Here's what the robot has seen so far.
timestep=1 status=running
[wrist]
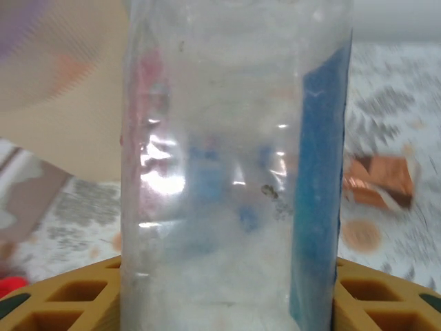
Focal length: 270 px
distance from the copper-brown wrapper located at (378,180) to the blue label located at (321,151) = 265 mm.
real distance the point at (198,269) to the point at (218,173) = 21 mm.
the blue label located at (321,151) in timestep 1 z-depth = 61 mm.
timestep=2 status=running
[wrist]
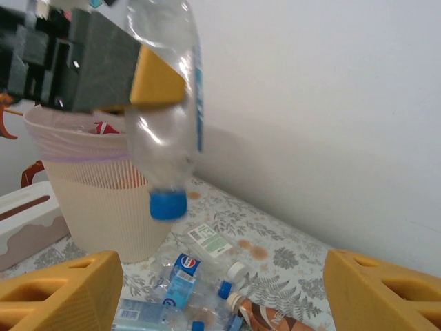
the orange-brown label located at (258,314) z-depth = 445 mm.
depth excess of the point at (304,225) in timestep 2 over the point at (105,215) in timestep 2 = 252 mm.
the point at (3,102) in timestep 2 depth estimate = 603 mm.
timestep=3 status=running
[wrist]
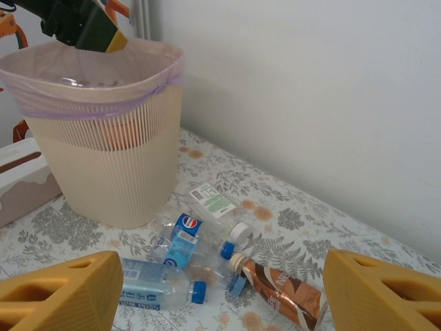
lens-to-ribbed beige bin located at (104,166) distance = 441 mm.
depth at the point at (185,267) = 438 mm.
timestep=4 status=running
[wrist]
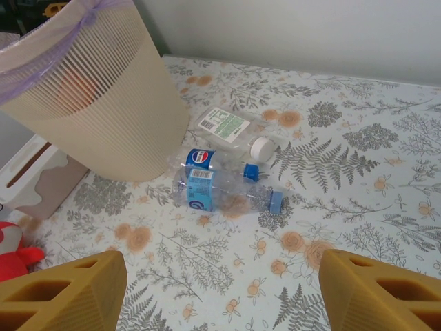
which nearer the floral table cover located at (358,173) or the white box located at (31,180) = The floral table cover.
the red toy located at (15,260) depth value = 472 mm.
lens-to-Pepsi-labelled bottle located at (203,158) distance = 433 mm.
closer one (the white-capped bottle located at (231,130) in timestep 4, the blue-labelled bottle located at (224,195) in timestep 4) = The blue-labelled bottle.
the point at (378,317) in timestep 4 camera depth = 61 mm.
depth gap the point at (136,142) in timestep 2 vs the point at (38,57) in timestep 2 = 35 mm.
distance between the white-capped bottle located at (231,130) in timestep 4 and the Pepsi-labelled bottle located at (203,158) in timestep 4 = 78 mm.
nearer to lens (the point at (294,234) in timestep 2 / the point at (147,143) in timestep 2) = The point at (147,143) in timestep 2.
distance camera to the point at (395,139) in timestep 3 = 535 mm.
